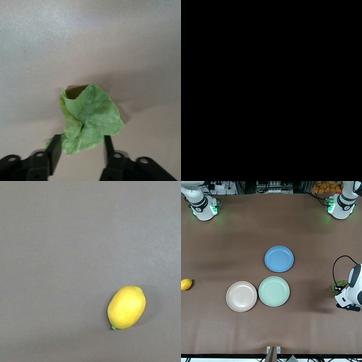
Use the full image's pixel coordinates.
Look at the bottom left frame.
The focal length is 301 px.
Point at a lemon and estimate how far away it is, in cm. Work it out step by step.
Pixel: (127, 308)
Endpoints: (107, 313), (146, 300)
Apparent span = sqrt((146 - 107)^2 + (313 - 300)^2) = 41 px
Actual span ≈ 7.7 cm
Distance from the camera = focal length * actual span / apparent span = 301 * 7.7 / 41 = 56.5 cm
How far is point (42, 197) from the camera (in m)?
0.587
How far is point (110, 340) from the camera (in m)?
0.605
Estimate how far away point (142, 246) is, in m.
0.589
